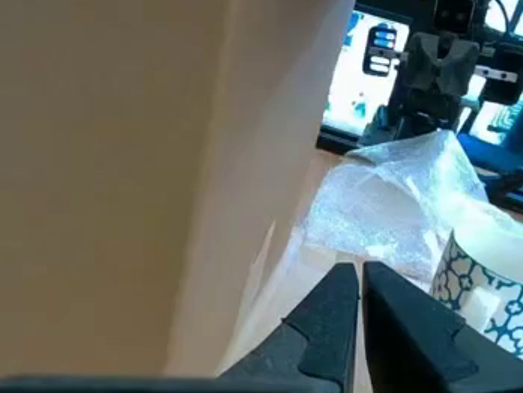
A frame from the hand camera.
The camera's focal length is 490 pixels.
Suppose the mug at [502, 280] gets nudged to the left in the picture; would it end up more centred?
Answer:
Yes.
Would a small pan to the right move the bubble wrap at [389, 219] closer to the edge of the picture?
Answer:
No.
